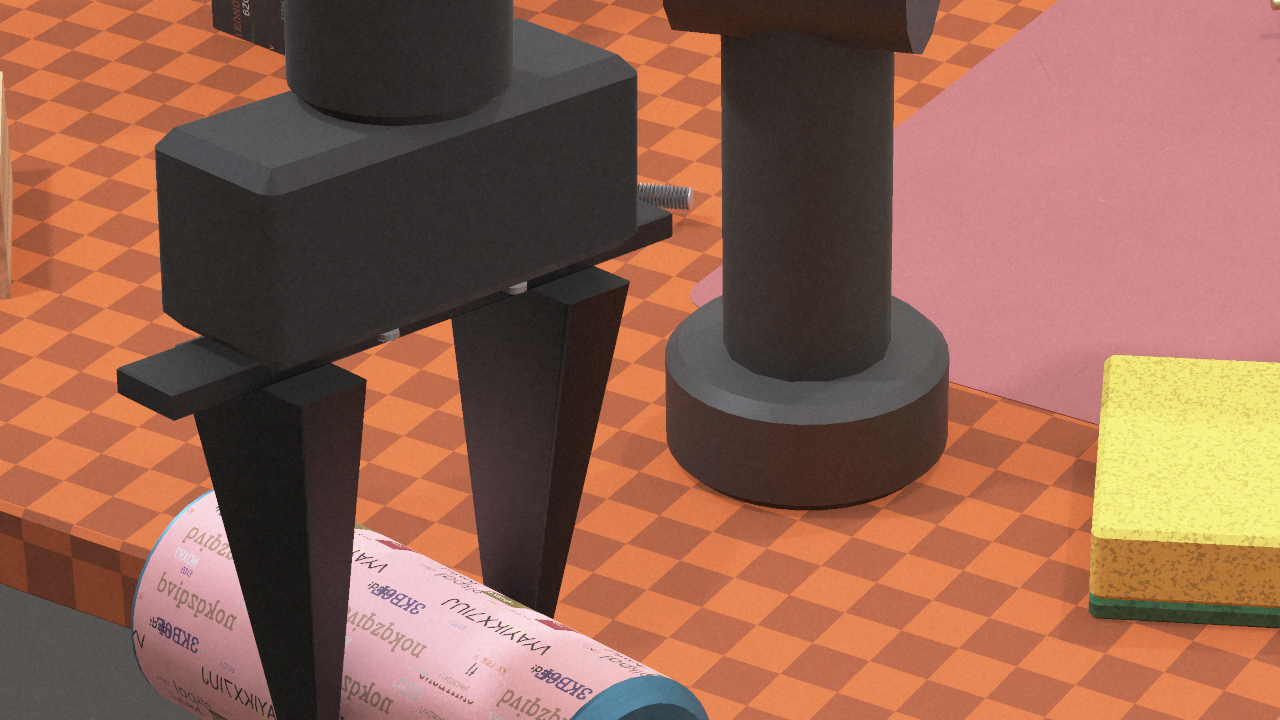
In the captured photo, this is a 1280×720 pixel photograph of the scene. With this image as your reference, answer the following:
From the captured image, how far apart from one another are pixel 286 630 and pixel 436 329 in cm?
48.9

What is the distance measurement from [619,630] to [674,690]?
342 mm

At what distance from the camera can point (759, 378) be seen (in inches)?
51.12

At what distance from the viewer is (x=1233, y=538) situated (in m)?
1.23

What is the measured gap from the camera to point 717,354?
1311 mm

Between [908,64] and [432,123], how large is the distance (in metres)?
0.69

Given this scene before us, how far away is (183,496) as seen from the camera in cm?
131.4

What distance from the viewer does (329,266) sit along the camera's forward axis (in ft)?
2.85

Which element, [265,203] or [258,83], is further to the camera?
[258,83]

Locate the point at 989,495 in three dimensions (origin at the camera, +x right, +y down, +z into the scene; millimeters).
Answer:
(101, 39, 1307)

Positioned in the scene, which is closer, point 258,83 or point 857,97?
point 857,97

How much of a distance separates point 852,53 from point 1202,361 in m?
0.15

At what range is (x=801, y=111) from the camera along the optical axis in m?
1.25

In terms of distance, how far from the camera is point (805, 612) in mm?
1255

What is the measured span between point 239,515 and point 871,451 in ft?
1.35

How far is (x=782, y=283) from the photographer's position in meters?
1.28

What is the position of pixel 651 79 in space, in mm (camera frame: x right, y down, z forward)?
(4, -96, 1549)

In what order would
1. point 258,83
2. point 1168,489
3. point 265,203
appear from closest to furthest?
point 265,203 < point 1168,489 < point 258,83

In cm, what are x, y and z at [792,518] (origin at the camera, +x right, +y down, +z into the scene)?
(4.4, 4.6, 129.8)

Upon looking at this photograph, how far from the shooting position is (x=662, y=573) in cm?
127.4

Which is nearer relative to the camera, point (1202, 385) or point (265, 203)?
point (265, 203)

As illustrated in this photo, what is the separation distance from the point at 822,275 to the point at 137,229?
0.28 metres

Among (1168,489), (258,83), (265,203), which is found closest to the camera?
(265,203)
